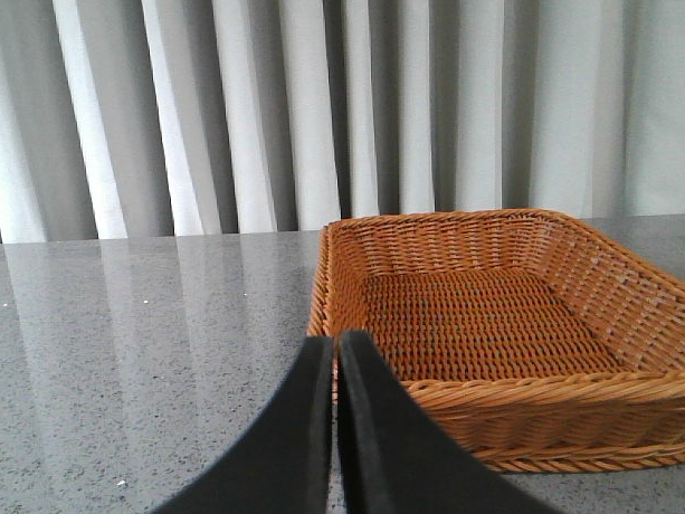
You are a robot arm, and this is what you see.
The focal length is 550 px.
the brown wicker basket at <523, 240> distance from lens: 55.5cm
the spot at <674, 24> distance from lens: 69.0cm
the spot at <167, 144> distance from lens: 75.8cm
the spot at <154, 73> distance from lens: 72.7cm
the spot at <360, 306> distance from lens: 46.9cm
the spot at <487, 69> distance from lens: 70.8cm
